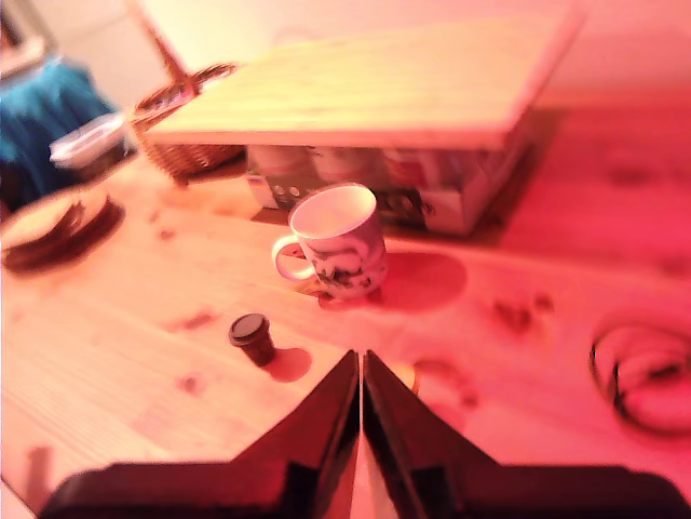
Estimate the distance from the camera to the point at <603, 189>. 0.498 m
Which is more close to camera, the point at <46, 494> or the point at <219, 300>? the point at <46, 494>
I'd like to know which is nearer the camera: the point at <346, 402> or the point at <385, 334>. the point at <346, 402>
Find the real distance, not the image one, between the point at <346, 402> and the point at <219, 300>. 0.452 m
How far is the point at <46, 494> from the point at <70, 239>? 0.423 m
Which object lies further away from the lens, the point at <70, 239> or the point at <448, 134>? the point at <70, 239>
